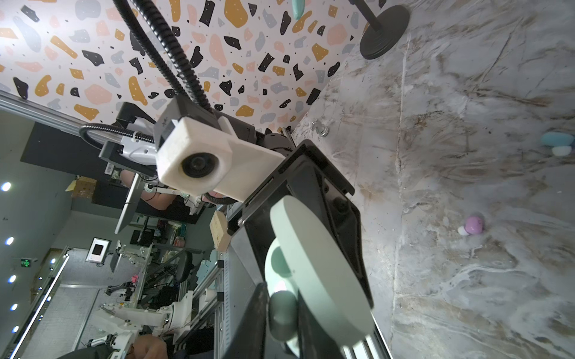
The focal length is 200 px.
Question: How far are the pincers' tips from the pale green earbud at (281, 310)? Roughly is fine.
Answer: About 11 mm.

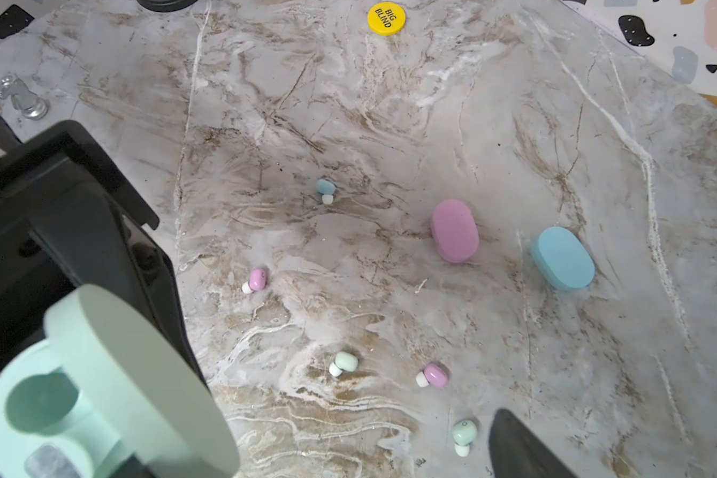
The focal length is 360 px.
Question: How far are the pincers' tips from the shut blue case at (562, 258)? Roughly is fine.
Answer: About 328 mm.

